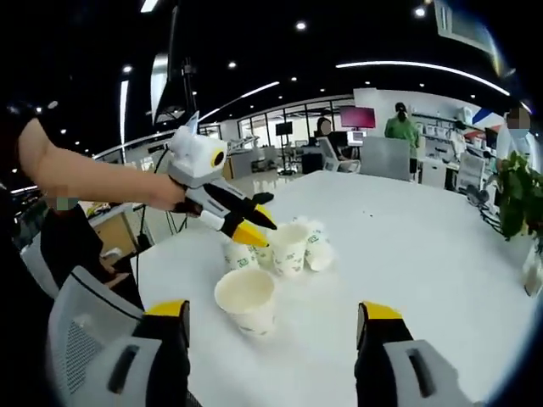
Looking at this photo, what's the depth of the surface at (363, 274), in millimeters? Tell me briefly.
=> The surface at (363, 274) is at a depth of 298mm.
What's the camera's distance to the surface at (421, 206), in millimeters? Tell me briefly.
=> The depth of the surface at (421, 206) is 517mm.
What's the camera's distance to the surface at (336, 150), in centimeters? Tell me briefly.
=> The z-distance from the camera to the surface at (336, 150) is 203.1cm.
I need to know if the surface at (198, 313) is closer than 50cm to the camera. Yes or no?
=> Yes
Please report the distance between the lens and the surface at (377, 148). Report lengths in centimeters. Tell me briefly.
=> The surface at (377, 148) appears at a camera distance of 125.7cm.
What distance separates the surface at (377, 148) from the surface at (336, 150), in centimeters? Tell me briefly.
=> As the crow flies, the surface at (377, 148) to the surface at (336, 150) is 82.0cm.
